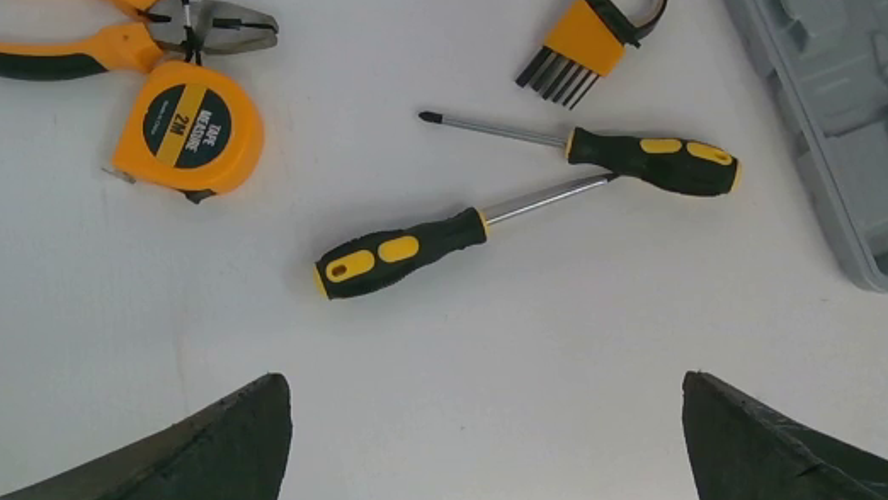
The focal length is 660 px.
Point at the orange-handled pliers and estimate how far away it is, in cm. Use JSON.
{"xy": [227, 28], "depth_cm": 31.4}
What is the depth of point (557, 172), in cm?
33.1
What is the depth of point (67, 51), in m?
0.308
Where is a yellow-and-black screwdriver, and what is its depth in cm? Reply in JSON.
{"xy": [375, 261], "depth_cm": 29.9}
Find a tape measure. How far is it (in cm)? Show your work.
Pixel: (193, 133)
Opposite edges: (133, 109), (257, 158)
Size in pixels = √((257 − 133)² + (158 − 109)²) = 133 px
True size ≈ 5.9 cm
Depth = focal length × true size / size in pixels = 660 × 5.9 / 133 = 29.3 cm
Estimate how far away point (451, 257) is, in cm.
32.5
